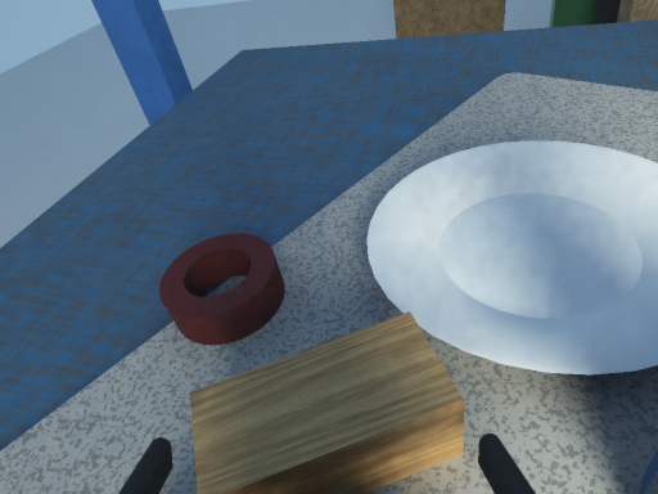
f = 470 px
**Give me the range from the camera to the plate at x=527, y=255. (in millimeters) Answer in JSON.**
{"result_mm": 209}

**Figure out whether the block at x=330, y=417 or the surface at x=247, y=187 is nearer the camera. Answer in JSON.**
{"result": "block at x=330, y=417"}

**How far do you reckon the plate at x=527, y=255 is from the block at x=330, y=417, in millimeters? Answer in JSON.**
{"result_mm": 123}

